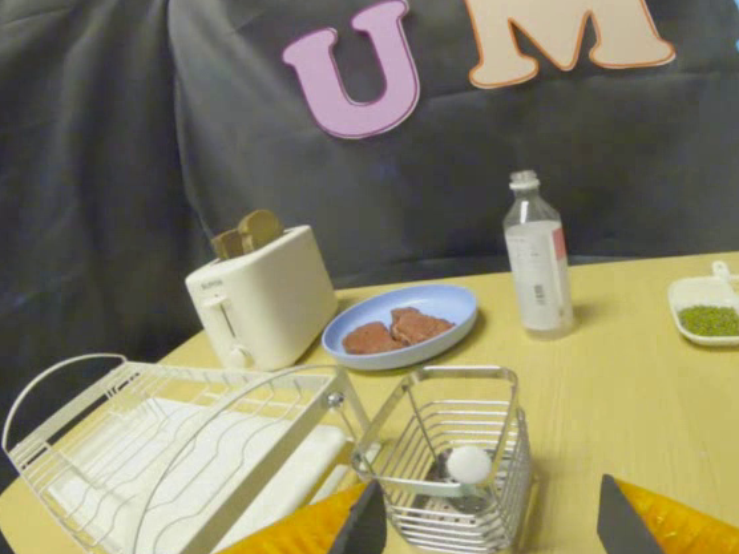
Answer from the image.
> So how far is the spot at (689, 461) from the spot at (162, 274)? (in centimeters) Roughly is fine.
Straight line: 111 cm.
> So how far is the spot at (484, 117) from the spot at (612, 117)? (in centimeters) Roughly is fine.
Straight line: 22 cm.
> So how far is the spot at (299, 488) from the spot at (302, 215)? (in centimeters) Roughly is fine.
Straight line: 75 cm.
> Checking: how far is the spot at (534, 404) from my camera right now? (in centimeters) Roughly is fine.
Somewhere near 34 cm.
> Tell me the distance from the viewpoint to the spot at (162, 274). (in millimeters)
1016 mm from the camera.
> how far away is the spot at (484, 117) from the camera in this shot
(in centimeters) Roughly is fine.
Approximately 70 cm.
